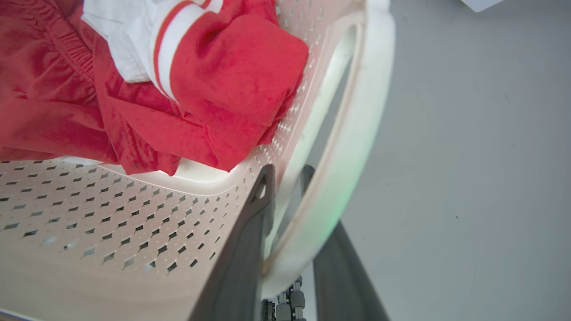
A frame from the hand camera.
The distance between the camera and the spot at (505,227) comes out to 17 inches.
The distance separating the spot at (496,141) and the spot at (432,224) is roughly 8 inches.
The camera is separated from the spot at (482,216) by 17 inches.
